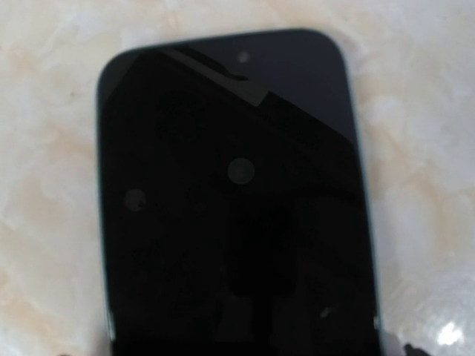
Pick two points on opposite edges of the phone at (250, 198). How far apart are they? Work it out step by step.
Real size ≈ 7.1 cm
Opposite edges: (102, 210), (364, 190)
Size in pixels = √((364 - 102)² + (210 - 190)²) = 263 px
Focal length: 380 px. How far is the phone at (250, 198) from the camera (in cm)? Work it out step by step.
Distance from the camera = focal length × real size / size in pixels = 380 × 7.1 / 263 = 10.3 cm
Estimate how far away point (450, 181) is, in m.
0.099
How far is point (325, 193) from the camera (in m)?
0.096
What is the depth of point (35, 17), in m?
0.116
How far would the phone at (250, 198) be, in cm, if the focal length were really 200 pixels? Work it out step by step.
Distance from the camera = focal length × real size / size in pixels = 200 × 7.1 / 263 = 5.4 cm
